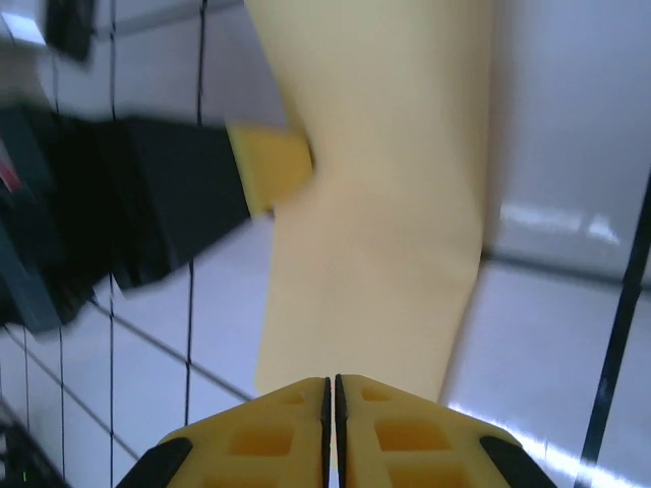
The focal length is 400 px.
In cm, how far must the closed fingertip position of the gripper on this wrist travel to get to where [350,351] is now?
7.7

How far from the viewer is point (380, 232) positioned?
0.508ft

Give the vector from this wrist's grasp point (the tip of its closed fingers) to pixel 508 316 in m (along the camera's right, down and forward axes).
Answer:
(0.057, -0.012, 0.036)

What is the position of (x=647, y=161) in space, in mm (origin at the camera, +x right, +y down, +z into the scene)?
(85, -23, 104)

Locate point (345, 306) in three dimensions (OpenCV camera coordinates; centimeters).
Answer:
(0.8, 2.4, 16.8)

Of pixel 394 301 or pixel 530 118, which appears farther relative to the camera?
pixel 394 301

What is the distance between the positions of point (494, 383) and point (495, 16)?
118 millimetres

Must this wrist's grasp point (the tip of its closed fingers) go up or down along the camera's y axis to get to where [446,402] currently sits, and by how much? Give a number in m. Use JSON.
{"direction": "down", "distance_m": 0.021}

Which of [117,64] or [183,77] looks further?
[117,64]

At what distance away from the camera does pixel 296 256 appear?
183mm

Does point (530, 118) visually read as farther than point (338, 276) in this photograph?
No

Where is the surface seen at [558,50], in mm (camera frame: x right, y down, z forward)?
(67, -57, 114)

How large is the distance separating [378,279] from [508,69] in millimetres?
83

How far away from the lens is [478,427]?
0.213 ft

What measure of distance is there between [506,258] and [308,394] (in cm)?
8.3

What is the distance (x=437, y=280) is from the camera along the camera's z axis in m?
0.14

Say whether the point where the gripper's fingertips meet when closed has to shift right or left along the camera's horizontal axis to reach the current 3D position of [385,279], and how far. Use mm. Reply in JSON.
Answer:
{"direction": "right", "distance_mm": 21}

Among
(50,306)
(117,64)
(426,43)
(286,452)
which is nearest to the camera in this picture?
(286,452)

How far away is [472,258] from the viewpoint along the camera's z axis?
13.5 cm

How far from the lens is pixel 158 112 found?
241 mm

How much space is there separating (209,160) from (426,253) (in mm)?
83

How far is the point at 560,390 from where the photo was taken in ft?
0.40

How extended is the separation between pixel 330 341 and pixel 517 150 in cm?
10.4

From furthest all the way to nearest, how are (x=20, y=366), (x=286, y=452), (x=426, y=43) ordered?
1. (x=20, y=366)
2. (x=426, y=43)
3. (x=286, y=452)

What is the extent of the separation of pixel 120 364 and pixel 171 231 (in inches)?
8.45

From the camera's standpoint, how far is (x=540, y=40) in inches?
4.59

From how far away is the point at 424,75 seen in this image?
13.9 centimetres
